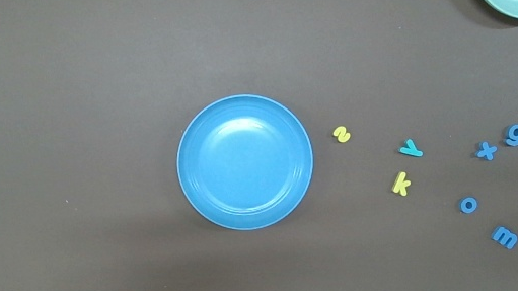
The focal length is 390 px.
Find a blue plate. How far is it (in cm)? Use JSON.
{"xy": [244, 162], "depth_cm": 58.5}
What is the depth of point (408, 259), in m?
0.62
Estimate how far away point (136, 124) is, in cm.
58.3
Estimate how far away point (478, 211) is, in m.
0.61
